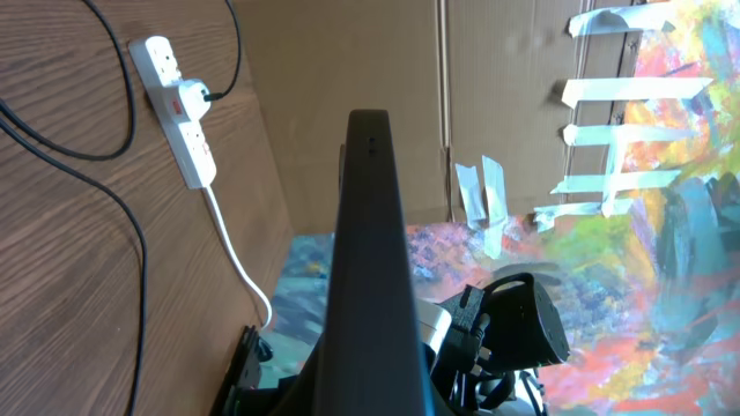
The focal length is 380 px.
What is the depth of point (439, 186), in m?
1.009
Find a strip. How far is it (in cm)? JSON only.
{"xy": [649, 87], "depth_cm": 87.4}
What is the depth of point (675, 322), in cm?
123.5
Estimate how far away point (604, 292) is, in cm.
118.4
